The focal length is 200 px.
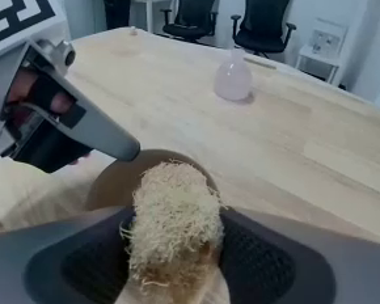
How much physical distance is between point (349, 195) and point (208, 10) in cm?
241.2

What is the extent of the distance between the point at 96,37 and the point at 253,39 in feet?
5.42

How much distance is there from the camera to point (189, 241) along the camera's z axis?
0.08 m

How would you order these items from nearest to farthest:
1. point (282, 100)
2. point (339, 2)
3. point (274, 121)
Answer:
point (274, 121)
point (282, 100)
point (339, 2)

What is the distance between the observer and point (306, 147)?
295mm

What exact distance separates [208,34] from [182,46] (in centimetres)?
171.6

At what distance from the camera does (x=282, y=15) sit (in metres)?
1.69

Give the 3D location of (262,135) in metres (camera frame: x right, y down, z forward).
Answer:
(0.118, -0.024, 0.311)

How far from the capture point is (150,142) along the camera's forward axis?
0.955 ft

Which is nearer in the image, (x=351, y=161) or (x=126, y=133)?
(x=126, y=133)

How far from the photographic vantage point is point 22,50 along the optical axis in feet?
0.31

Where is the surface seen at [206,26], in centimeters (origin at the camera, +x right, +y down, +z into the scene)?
(20.9, -144.3, 199.2)

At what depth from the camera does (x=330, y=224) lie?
0.684 feet

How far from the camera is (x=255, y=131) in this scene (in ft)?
1.04

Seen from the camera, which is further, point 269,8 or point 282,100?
point 269,8

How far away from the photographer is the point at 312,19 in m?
1.62

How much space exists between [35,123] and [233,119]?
0.947ft
